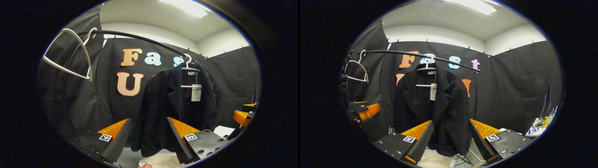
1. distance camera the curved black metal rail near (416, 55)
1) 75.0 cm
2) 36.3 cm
2) 36.3 cm
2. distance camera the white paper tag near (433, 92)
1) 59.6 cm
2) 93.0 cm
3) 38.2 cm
3) 38.2 cm
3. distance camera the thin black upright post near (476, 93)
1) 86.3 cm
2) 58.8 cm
2) 58.8 cm
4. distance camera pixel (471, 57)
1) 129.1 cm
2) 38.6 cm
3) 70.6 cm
1) 129.1 cm
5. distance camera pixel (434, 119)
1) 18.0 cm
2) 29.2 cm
2) 29.2 cm
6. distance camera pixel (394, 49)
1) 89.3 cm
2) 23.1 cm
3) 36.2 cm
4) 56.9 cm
1) 89.3 cm
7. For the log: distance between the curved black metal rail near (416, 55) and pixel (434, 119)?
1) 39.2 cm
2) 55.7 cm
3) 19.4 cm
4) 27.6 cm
1) 39.2 cm
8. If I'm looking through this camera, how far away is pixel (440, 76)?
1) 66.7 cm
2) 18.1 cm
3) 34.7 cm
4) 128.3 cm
3) 34.7 cm
